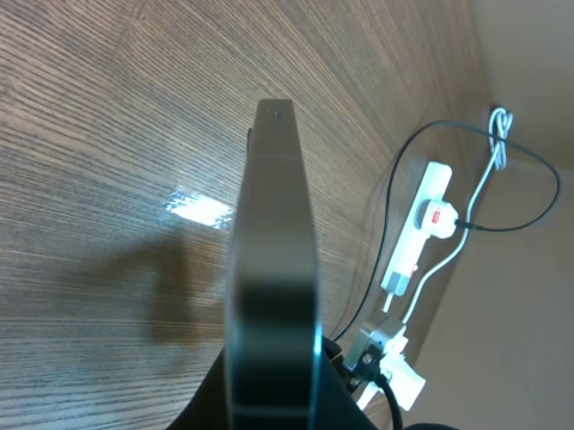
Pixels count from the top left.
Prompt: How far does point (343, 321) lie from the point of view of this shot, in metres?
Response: 0.516

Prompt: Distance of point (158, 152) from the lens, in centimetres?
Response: 22.6

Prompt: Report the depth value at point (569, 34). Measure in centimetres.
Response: 50.7

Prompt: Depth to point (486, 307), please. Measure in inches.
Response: 34.1

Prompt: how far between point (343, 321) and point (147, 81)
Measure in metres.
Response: 0.405

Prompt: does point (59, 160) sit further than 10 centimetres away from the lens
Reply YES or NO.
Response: YES

